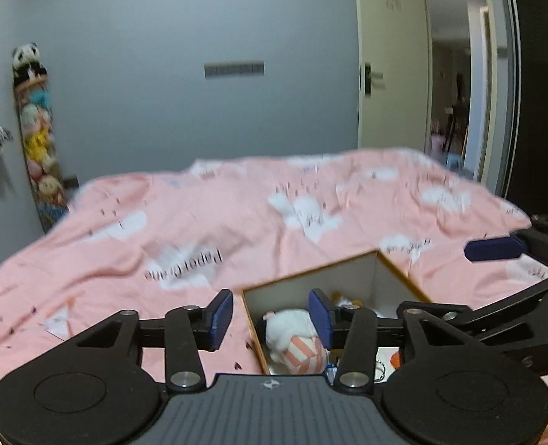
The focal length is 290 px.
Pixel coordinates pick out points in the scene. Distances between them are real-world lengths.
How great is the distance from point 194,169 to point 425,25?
96.36 inches

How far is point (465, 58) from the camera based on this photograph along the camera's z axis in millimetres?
3585

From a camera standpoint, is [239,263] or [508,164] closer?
[239,263]

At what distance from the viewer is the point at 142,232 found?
638mm

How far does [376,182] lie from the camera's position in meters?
1.037

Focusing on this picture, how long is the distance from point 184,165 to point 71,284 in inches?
66.65

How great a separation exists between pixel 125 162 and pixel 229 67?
102.8cm

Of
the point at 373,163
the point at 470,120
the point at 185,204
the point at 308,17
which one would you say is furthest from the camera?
the point at 470,120

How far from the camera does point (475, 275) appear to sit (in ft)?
1.218

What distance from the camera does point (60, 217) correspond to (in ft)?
5.624

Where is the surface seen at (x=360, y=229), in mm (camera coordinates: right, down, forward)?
(219, 17, 705)

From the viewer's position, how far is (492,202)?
0.735 meters

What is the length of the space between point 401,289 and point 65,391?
40.4 cm

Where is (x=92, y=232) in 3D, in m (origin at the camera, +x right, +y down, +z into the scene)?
(-0.481, 0.024, 0.653)

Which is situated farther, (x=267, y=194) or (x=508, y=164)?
(x=508, y=164)

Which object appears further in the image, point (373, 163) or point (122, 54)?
point (122, 54)

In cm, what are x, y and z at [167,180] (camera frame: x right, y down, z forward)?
(-39.2, -15.6, 100.2)

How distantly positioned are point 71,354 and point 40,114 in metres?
2.214

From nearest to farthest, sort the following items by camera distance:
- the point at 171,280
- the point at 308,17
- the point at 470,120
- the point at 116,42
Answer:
the point at 171,280 → the point at 116,42 → the point at 308,17 → the point at 470,120

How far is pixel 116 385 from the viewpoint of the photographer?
0.051 meters

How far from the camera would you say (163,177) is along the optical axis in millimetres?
1035

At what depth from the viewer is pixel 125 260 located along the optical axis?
0.559 metres

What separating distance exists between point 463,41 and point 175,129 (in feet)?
16.186
